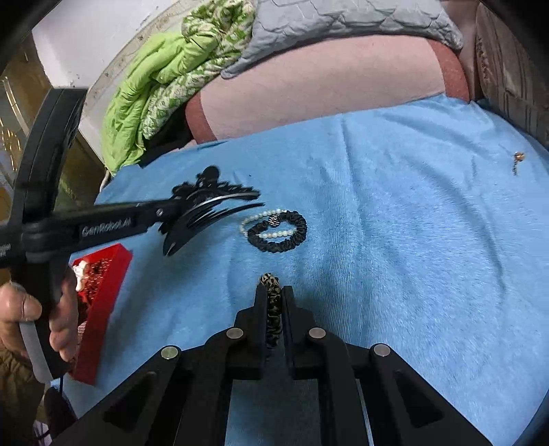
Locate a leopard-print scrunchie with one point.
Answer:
(272, 305)

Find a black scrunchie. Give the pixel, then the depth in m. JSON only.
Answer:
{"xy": [281, 236], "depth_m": 0.215}

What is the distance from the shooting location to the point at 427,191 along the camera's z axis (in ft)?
0.573

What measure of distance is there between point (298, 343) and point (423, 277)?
127 mm

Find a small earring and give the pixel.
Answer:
(517, 159)

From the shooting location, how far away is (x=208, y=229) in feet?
0.887

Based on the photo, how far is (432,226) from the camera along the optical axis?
0.498 feet

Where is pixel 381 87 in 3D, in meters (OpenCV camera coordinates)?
(0.245, -0.329, 0.331)

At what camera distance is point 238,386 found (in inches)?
5.12

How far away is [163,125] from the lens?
0.555m

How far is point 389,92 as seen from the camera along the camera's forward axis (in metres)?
0.331

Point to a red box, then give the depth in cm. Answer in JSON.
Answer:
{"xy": [100, 302], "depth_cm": 21.8}

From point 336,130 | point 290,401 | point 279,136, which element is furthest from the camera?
point 279,136

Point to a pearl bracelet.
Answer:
(260,215)

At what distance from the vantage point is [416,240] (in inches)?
5.99

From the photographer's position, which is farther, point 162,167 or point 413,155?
point 162,167

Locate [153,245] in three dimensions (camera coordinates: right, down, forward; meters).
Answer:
(-0.187, 0.015, 0.299)

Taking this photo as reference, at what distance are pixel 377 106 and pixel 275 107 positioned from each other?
0.786 ft

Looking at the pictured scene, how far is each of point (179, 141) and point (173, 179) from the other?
0.255m

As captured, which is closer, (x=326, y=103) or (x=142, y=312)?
(x=142, y=312)

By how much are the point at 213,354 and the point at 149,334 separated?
0.622ft

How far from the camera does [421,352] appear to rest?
3.88 inches
